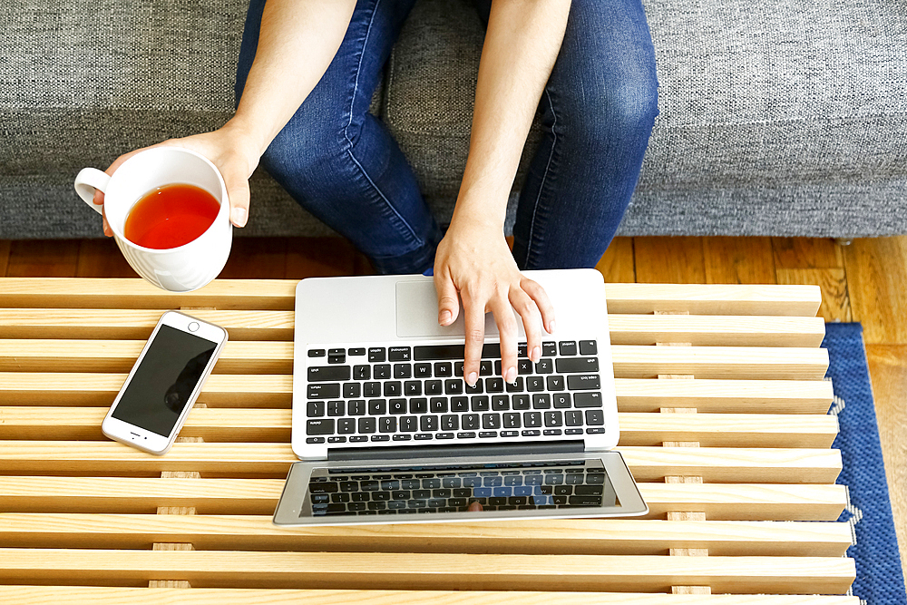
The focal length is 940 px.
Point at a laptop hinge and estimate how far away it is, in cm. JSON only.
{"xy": [456, 451], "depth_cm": 87.5}
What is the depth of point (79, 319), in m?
0.95
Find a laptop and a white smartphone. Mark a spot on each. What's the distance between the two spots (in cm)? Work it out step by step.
Laptop: pixel (445, 424), depth ~ 88.4 cm
White smartphone: pixel (164, 382), depth ~ 91.8 cm
Offset in the image plane ~ 27.7 cm
Depth offset = 91.8 - 88.4 = 3.4 cm
Distance = sqrt(offset in the image plane**2 + depth offset**2) = sqrt(27.7**2 + 3.4**2) = 27.9 cm
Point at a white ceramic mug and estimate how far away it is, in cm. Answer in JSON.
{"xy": [146, 180], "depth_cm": 77.0}
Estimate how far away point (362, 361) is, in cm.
91.0
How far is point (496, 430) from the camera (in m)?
0.88
